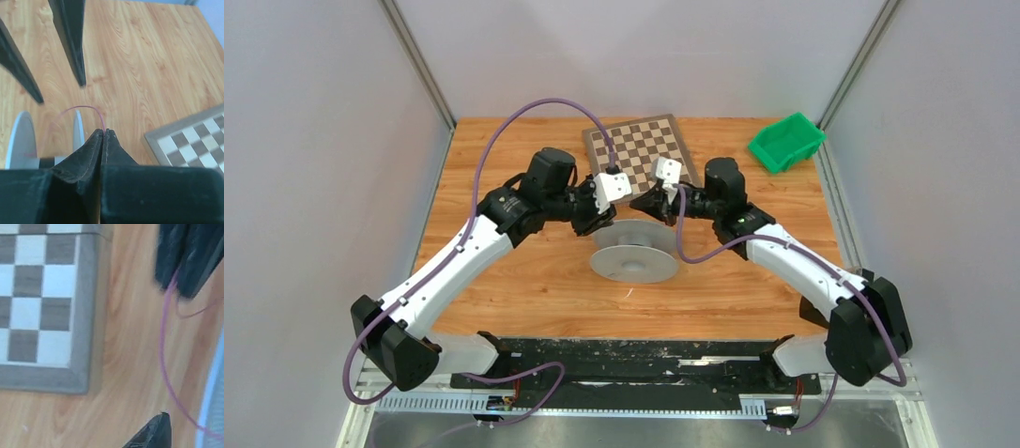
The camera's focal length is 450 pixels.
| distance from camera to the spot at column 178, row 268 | 14 centimeters |
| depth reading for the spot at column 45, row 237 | 44 centimeters |
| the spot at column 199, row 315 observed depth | 39 centimeters |
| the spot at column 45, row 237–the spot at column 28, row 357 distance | 11 centimeters |
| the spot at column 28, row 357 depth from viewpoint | 43 centimeters |
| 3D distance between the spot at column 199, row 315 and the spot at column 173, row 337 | 3 centimeters |
